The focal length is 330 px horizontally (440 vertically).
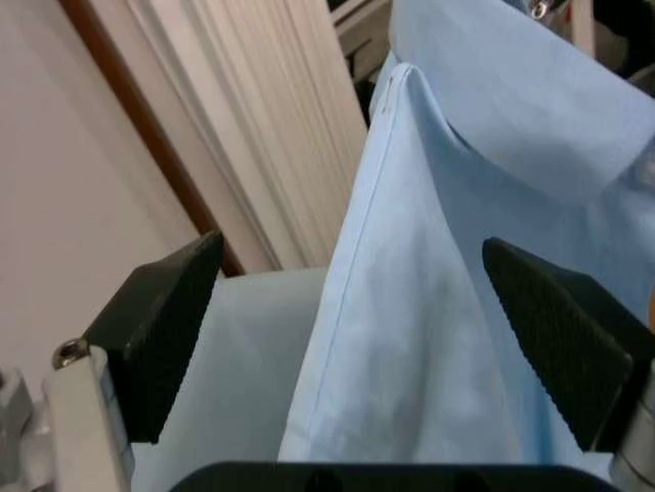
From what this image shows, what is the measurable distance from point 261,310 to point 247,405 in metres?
0.145

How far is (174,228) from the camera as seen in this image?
0.806 meters

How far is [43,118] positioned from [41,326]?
280mm

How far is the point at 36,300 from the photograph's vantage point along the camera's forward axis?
493mm

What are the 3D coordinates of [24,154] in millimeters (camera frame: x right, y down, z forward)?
(-488, -114, 531)

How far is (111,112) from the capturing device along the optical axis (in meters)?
0.713

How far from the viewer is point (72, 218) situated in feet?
1.889

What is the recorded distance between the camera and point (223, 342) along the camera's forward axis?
65.9 centimetres

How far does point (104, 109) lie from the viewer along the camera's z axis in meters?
0.699

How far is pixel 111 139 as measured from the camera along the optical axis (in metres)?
0.694

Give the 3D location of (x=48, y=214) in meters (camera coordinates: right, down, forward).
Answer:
(-0.456, -0.041, 0.540)

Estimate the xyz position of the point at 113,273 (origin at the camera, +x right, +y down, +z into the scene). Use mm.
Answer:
(-401, 36, 622)

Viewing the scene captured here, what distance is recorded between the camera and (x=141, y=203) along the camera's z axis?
73.1cm

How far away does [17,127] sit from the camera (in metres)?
0.533

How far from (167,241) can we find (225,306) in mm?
204

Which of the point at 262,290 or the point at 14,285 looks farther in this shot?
the point at 262,290

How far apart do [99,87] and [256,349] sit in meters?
0.538

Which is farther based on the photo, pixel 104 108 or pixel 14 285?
pixel 104 108

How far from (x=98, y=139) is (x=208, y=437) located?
495 mm

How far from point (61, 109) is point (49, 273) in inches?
9.72
